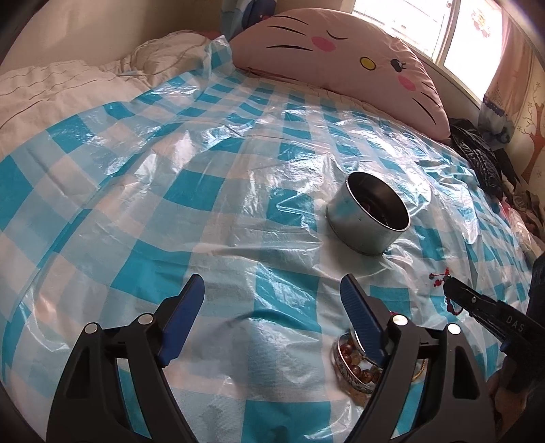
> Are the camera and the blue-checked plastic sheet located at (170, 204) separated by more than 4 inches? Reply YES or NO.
YES
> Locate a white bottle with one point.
not in view
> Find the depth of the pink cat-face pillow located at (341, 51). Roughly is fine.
~24 inches
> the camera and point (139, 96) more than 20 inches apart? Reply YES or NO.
NO
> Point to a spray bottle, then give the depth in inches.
not found
